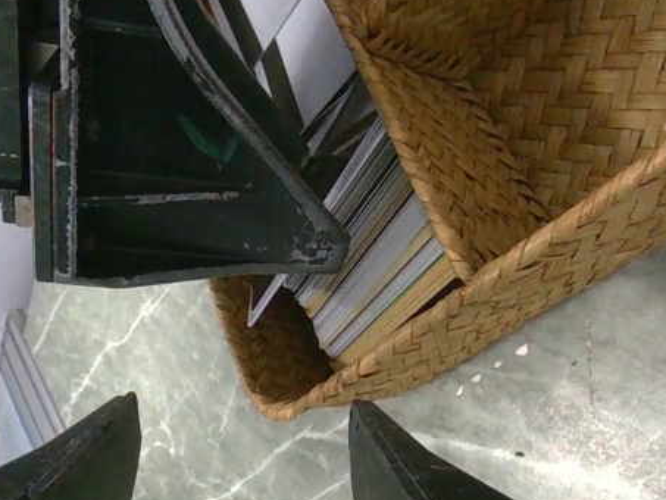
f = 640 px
**Say whether the woven tray seen at column 599, row 103 is less than 0.2 m from the pincer tips. Yes or no?**
yes

